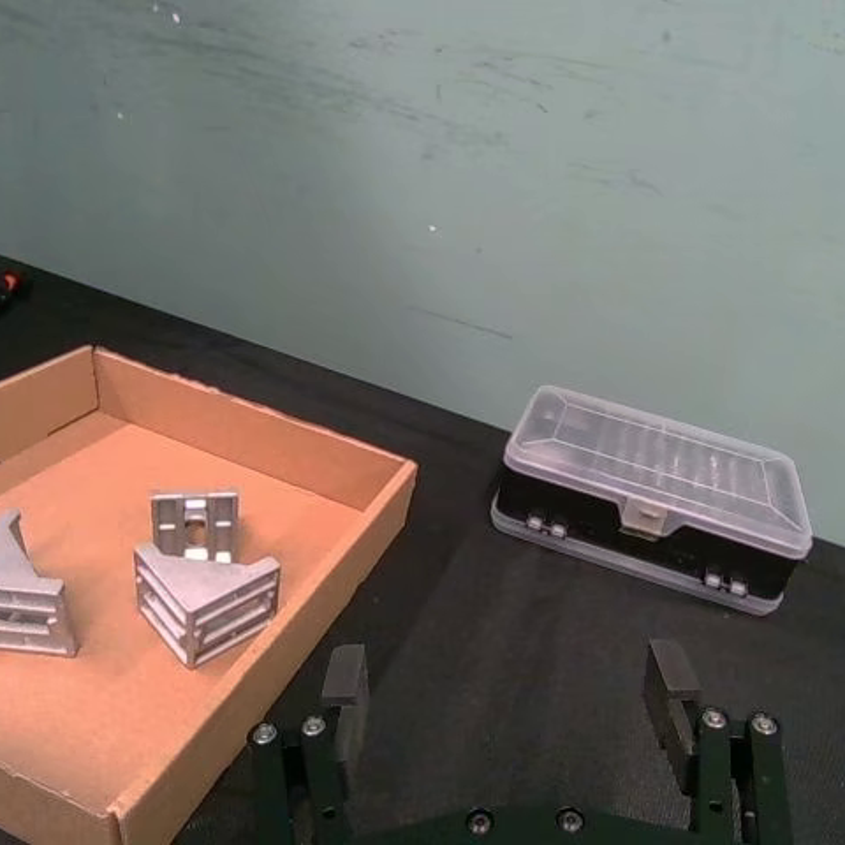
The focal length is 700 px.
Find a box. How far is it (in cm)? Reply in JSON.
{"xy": [689, 509], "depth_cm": 33.9}
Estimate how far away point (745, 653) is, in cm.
32.9
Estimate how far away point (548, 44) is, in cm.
59.5
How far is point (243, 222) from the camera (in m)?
0.788
